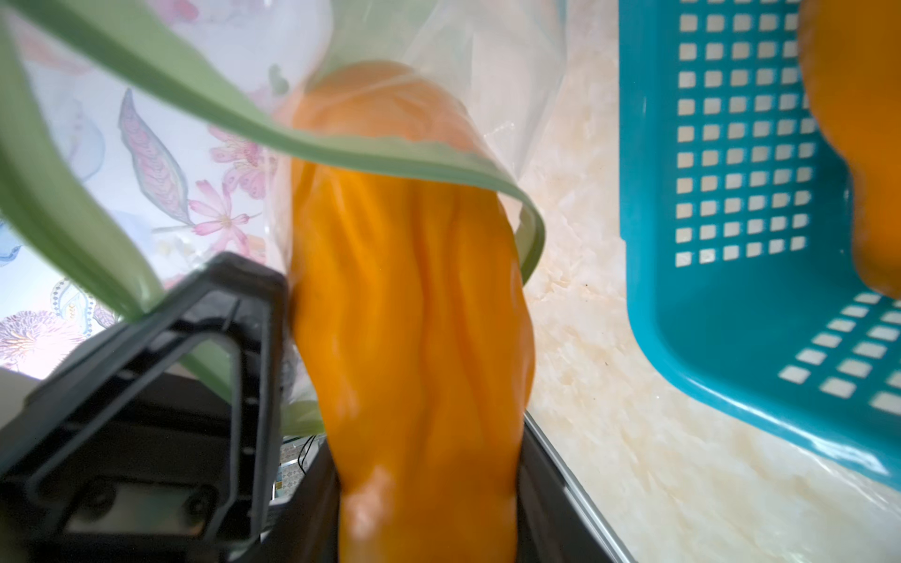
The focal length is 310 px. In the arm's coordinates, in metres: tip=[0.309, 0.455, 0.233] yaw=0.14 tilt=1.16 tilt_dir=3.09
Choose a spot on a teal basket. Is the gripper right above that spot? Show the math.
Teal basket: pixel (761, 325)
Spot straight below the gripper: (677, 363)
Error right in the image ~ 0.009 m
Error up in the image ~ 0.014 m
Image right, in the arm's axes = (cos(yaw), sin(yaw)) = (cos(0.14), sin(0.14)) = (0.990, 0.140)
Image up, in the arm's axes = (-sin(yaw), cos(yaw)) = (-0.140, 0.990)
Move = error right * image right + error up * image up = 0.009 * (0.990, 0.140) + 0.014 * (-0.140, 0.990) = (0.007, 0.015) m
New position = tip + move = (0.309, 0.455) + (0.007, 0.015) = (0.316, 0.470) m
Distance to move = sqrt(0.007**2 + 0.015**2) = 0.017 m
Lined up (within 0.02 m)? 0.017 < 0.02, so yes
